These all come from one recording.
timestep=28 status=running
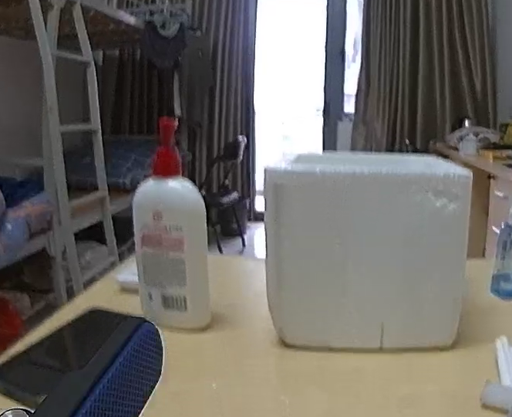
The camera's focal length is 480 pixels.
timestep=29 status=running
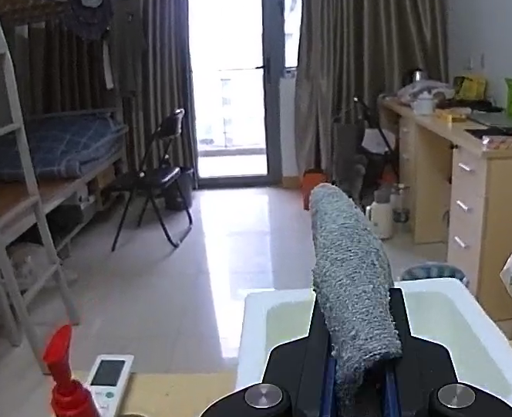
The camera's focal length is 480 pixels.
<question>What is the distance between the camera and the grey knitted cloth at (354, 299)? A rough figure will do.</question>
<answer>Around 10 centimeters.</answer>
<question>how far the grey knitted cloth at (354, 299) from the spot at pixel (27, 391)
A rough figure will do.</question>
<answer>About 180 centimeters.</answer>
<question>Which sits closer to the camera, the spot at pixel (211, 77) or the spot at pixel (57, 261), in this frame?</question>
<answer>The spot at pixel (57, 261), I think.</answer>
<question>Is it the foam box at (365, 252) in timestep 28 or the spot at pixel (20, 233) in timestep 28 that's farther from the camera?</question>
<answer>Probably the spot at pixel (20, 233) in timestep 28.</answer>
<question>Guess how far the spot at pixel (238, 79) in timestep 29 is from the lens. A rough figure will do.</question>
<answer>Somewhere near 367 centimeters.</answer>
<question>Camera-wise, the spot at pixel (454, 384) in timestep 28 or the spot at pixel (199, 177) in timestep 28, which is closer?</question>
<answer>Going with the spot at pixel (454, 384) in timestep 28.</answer>
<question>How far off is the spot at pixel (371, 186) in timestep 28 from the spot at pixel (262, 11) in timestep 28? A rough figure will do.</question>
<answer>Estimated: 383 centimeters.</answer>
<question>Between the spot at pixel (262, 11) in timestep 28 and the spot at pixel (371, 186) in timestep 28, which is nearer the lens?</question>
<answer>The spot at pixel (371, 186) in timestep 28 is closest.</answer>
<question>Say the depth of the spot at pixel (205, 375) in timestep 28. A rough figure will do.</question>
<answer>37 centimeters from the camera.</answer>
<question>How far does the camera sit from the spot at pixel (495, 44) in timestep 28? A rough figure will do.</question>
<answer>Roughly 330 centimeters.</answer>
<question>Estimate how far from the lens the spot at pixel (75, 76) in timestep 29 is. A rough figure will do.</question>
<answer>About 349 centimeters.</answer>
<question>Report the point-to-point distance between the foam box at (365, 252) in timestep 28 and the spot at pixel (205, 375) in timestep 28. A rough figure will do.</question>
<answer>I'd say 17 centimeters.</answer>
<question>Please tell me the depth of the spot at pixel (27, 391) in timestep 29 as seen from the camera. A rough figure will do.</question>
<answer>I'd estimate 152 centimeters.</answer>
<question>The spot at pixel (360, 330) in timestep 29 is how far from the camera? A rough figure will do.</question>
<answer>About 9 centimeters from the camera.</answer>
